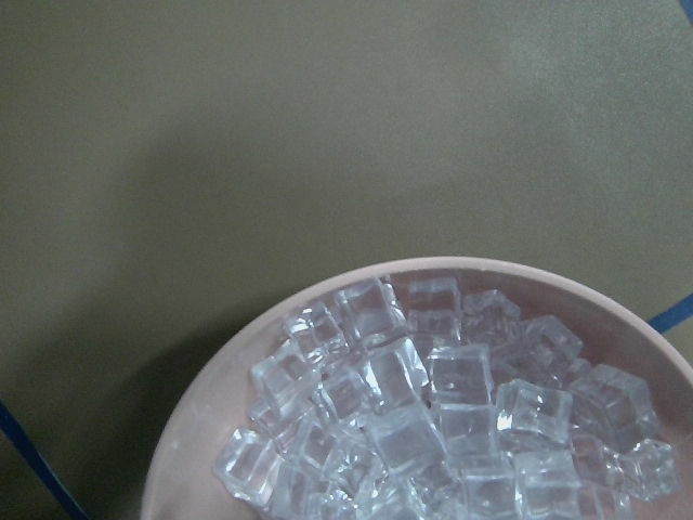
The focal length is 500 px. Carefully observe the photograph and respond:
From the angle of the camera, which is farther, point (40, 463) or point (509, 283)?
point (40, 463)

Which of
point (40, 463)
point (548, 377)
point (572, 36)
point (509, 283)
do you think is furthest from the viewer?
point (40, 463)

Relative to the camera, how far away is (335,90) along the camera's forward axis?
0.24 metres

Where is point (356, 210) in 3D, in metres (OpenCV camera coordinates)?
(0.004, -0.024, 0.249)

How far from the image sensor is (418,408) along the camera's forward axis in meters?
0.20

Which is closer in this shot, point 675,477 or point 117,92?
point 675,477

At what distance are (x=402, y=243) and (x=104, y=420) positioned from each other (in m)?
0.18

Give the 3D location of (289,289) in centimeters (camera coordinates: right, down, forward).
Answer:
(-3.0, 1.6, 25.4)

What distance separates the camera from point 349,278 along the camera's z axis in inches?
6.13

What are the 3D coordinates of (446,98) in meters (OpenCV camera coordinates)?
(0.048, -0.077, 0.241)

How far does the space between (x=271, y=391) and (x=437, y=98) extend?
0.16 meters

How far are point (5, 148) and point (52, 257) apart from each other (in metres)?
0.06

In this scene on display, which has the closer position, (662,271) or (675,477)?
(675,477)

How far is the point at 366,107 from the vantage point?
242 mm

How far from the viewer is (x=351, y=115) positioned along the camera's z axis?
0.797 ft

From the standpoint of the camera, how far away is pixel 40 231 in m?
0.25

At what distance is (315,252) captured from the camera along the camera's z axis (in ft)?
0.83

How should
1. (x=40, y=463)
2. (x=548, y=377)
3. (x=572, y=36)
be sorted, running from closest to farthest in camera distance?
1. (x=548, y=377)
2. (x=572, y=36)
3. (x=40, y=463)

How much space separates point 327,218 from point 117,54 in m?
0.13

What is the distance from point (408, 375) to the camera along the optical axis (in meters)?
0.20

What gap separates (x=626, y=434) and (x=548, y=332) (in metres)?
0.05

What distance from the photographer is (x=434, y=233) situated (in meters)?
0.25

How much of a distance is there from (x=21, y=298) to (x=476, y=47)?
261mm
